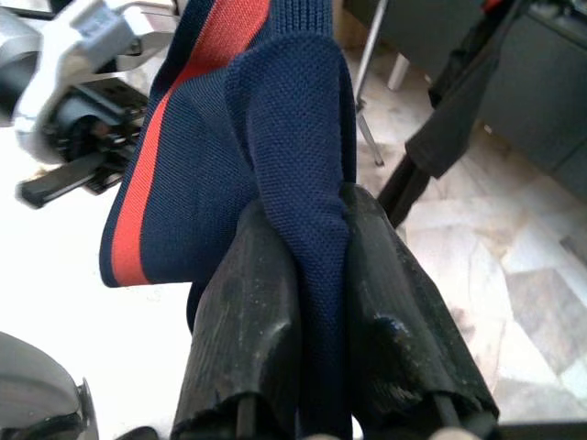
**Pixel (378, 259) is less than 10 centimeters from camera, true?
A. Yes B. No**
A.

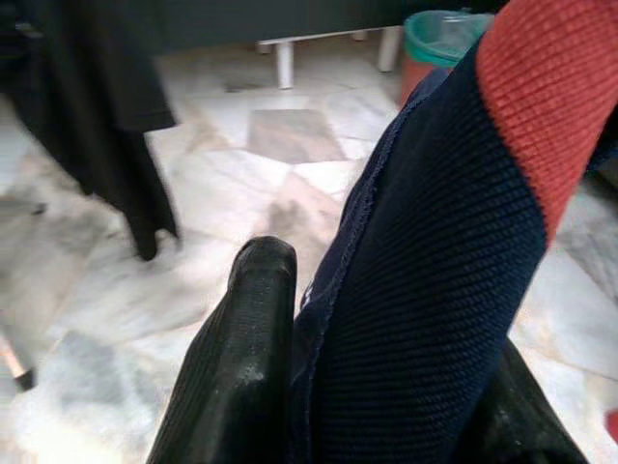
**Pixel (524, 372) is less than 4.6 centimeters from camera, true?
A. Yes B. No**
B.

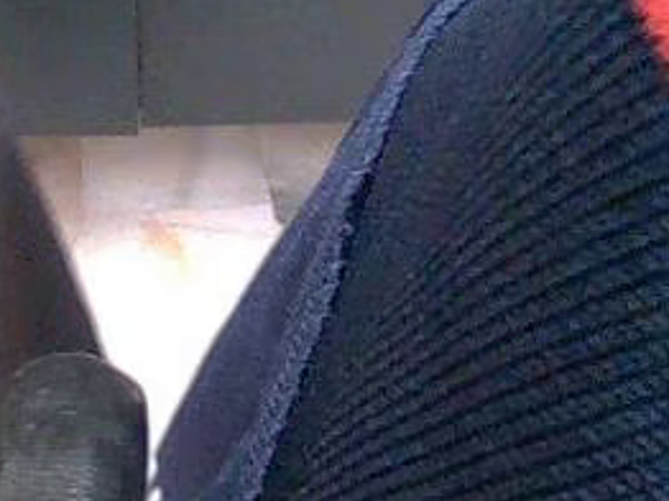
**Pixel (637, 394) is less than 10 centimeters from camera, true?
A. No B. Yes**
B.

